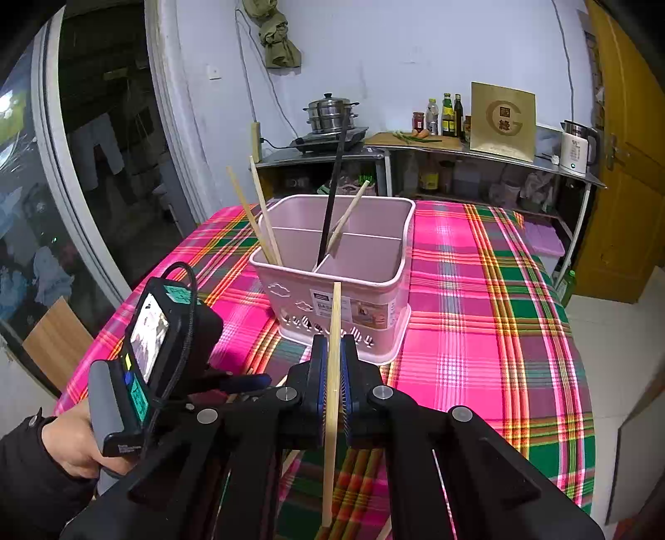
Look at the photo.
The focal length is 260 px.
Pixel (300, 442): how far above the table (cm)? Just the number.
15.5

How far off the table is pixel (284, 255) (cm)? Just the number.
8.8

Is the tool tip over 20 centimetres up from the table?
nope

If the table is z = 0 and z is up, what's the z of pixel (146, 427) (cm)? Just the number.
12.9

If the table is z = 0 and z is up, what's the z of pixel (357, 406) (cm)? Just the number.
15.5

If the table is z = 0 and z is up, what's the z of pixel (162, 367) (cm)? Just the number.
14.7

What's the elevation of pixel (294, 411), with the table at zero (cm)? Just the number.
15.8

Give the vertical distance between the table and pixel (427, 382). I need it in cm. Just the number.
0.0

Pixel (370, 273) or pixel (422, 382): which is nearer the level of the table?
pixel (422, 382)

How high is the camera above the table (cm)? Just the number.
23.4

